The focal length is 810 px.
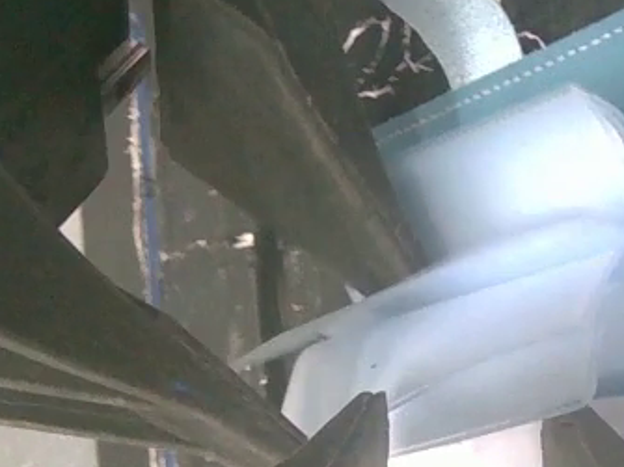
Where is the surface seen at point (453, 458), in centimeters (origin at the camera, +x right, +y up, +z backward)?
(3.2, -5.1, -17.7)

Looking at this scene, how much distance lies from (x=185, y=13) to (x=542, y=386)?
9.1 centimetres

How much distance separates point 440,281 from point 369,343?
0.070 feet

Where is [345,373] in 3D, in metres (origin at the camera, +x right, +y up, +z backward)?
(0.008, -0.031, -0.177)

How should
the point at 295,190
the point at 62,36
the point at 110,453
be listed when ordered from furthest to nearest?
the point at 110,453
the point at 295,190
the point at 62,36

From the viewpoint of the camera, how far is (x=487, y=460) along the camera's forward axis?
6.75 inches

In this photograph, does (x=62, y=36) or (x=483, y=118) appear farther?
(x=483, y=118)

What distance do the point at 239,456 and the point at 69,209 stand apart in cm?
6.6

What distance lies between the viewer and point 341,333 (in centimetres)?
19.1

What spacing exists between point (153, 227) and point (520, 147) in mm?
199

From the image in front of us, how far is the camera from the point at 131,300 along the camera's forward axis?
0.13 meters

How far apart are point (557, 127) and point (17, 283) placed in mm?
96

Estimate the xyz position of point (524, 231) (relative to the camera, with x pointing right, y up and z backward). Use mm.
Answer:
(42, 1, -156)

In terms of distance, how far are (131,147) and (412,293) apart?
19.4 cm

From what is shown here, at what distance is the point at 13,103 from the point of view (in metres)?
0.14

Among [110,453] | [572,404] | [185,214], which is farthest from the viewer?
[110,453]

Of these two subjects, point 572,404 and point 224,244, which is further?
point 224,244

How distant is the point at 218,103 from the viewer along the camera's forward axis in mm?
168

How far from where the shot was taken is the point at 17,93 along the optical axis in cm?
14.5

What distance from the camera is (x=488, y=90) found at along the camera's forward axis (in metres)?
0.18

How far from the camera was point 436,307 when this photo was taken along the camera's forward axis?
0.17 meters

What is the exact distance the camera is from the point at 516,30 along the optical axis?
19.1 cm

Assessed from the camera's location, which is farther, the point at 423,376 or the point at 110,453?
the point at 110,453
